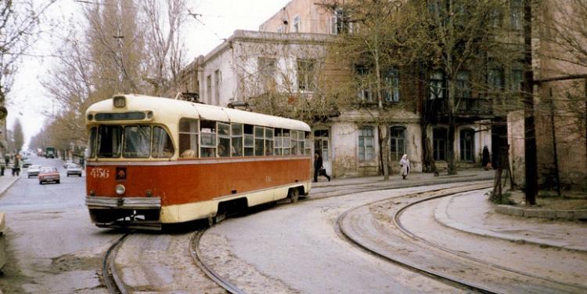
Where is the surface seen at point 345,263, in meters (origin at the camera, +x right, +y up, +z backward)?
(0.81, -1.82, -8.05)

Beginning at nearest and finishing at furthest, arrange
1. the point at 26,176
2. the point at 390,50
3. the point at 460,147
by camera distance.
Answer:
the point at 390,50 → the point at 460,147 → the point at 26,176

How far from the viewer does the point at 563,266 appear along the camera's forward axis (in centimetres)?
775

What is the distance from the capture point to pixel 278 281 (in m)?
6.98

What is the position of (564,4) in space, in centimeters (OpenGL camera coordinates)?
(517, 271, -982)

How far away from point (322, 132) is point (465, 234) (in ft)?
71.2

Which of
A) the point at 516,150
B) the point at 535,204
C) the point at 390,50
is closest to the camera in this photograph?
the point at 535,204

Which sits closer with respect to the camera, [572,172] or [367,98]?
[572,172]

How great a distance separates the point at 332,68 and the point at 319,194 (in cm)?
1284

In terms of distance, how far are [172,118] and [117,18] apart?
71.6 feet

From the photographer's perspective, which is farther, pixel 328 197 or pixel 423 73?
pixel 423 73

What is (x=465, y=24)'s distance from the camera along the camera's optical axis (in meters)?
28.2

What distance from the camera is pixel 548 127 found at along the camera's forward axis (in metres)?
13.5

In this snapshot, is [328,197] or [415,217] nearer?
[415,217]

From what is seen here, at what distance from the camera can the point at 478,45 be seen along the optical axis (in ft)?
96.7

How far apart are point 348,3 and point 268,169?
57.2 ft

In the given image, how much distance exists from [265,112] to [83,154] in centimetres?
5428

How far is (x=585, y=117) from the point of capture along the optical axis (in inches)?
367

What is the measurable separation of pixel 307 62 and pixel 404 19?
5888 mm

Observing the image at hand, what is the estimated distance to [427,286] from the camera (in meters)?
6.66

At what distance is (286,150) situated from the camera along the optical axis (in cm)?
1675

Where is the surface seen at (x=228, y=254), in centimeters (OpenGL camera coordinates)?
(-113, -185, -890)

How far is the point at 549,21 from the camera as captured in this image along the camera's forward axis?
10102mm
